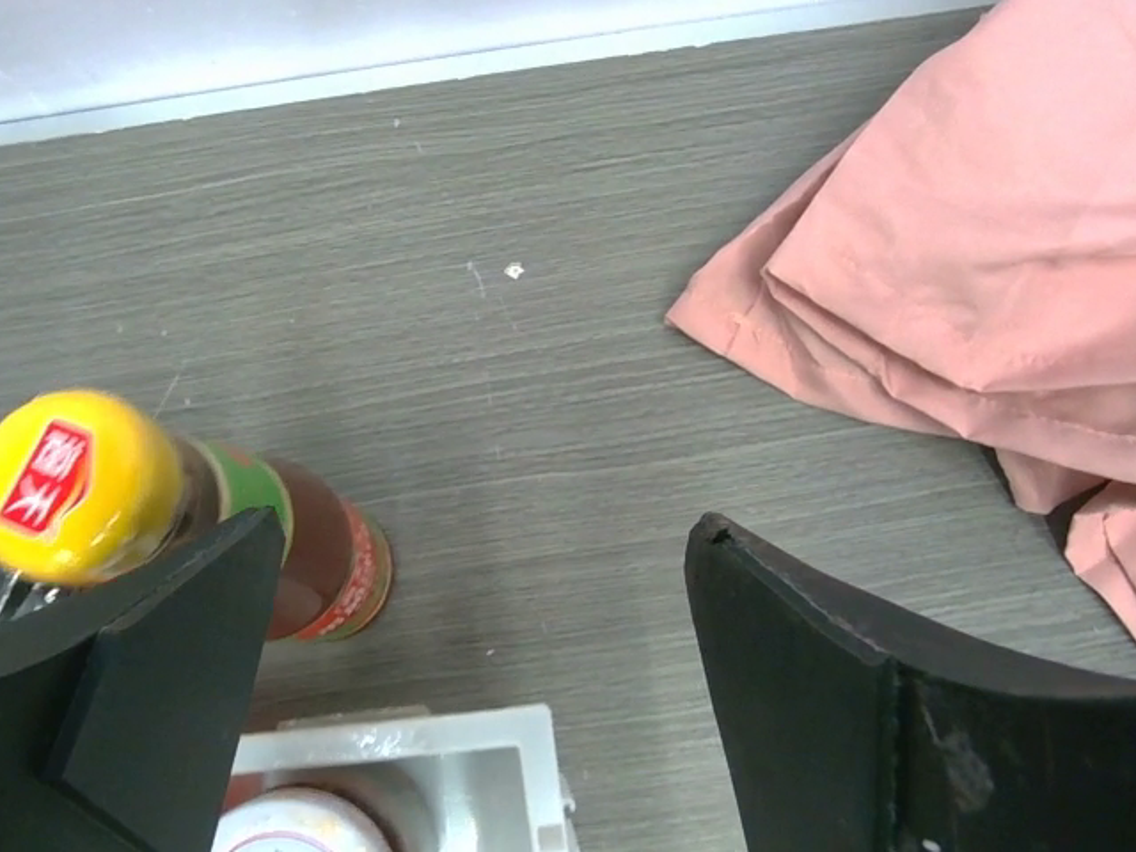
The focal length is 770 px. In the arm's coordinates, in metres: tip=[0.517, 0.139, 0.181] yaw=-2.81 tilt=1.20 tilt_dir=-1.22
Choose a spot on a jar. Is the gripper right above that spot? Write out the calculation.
Jar: pixel (94, 489)
Where the gripper would land: (507, 611)
Gap right in the picture: about -0.062 m
Gap up in the picture: about 0.002 m
Picture right, in the arm's axes = (cos(yaw), sin(yaw)) = (cos(-2.81), sin(-2.81)) = (-0.946, -0.326)
Picture up, in the arm's axes = (-sin(yaw), cos(yaw)) = (0.326, -0.946)
Move = gap right * picture right + gap up * picture up = -0.062 * (-0.946, -0.326) + 0.002 * (0.326, -0.946) = (0.059, 0.018) m
Goal = tip + move = (0.517, 0.139) + (0.059, 0.018) = (0.576, 0.157) m
Length of the move = sqrt(0.059^2 + 0.018^2) = 0.062 m
Lined up (within 0.02 m)? 0.062 >= 0.02, so no
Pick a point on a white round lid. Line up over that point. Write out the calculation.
White round lid: pixel (299, 817)
Where the gripper would land: (507, 611)
Gap right in the picture: about -0.050 m
Gap up in the picture: about -0.060 m
Picture right, in the arm's axes = (cos(yaw), sin(yaw)) = (cos(-2.81), sin(-2.81)) = (-0.946, -0.326)
Picture up, in the arm's axes = (-sin(yaw), cos(yaw)) = (0.326, -0.946)
Move = gap right * picture right + gap up * picture up = -0.050 * (-0.946, -0.326) + (-0.060) * (0.326, -0.946) = (0.028, 0.073) m
Goal = tip + move = (0.517, 0.139) + (0.028, 0.073) = (0.545, 0.212) m
Length of the move = sqrt(0.028^2 + 0.073^2) = 0.078 m
Already lined up (within 0.02 m)? 0.078 >= 0.02, so no
